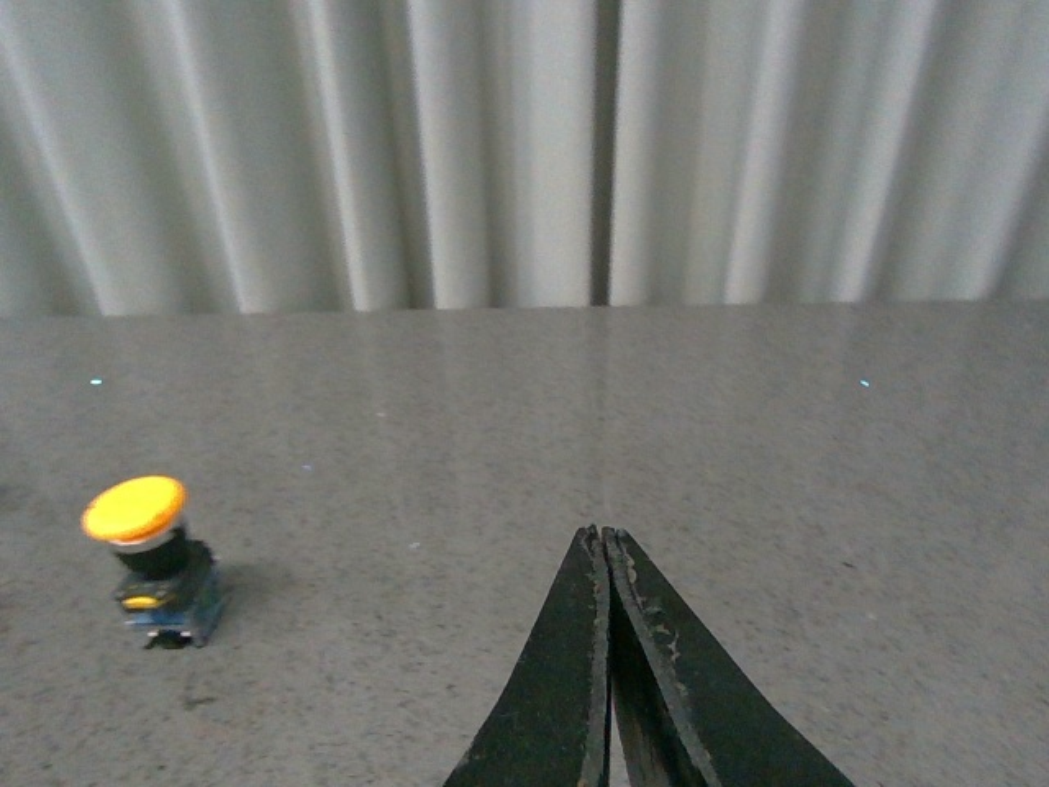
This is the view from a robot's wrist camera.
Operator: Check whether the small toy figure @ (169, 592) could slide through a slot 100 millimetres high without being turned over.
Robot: yes
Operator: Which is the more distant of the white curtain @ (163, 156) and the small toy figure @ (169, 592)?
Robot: the white curtain
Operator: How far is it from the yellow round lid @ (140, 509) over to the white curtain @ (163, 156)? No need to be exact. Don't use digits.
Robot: four hundred eighty-four millimetres
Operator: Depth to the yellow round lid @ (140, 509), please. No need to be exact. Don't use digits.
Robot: two hundred seventy-four millimetres
